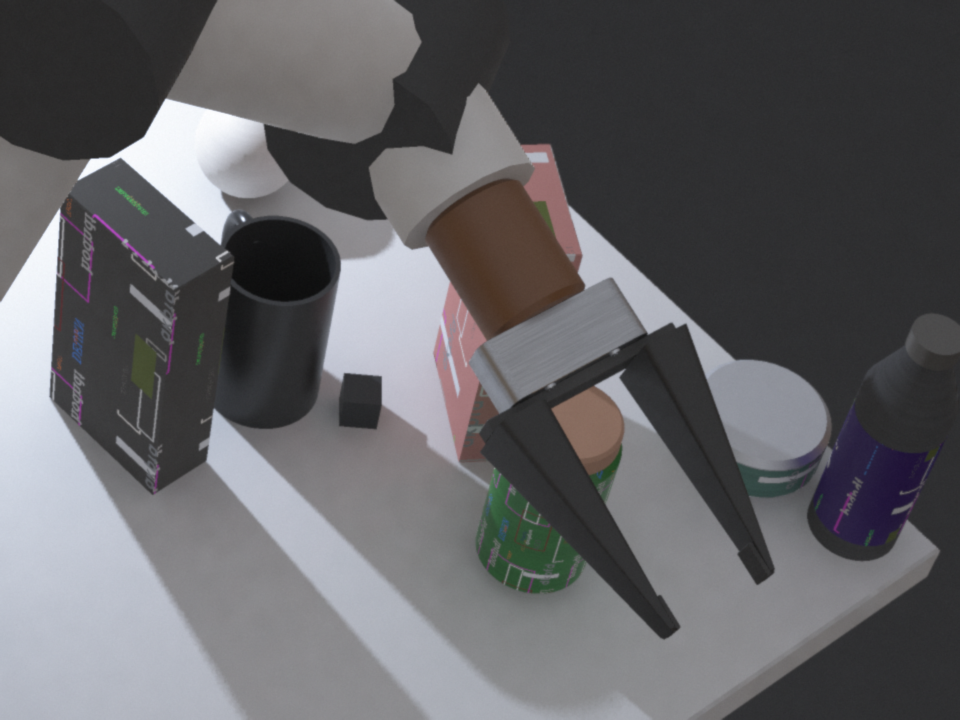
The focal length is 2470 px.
Prompt: How far is it from the bottle near <888, 444> over to the can near <771, 425> in feet?
Response: 0.3 ft

Prompt: Could you tell me the width of the mug near <275, 333> in feet?
Response: 0.2 ft

Prompt: Let me know the length of the mug near <275, 333>. [feet]
Response: 0.4 ft

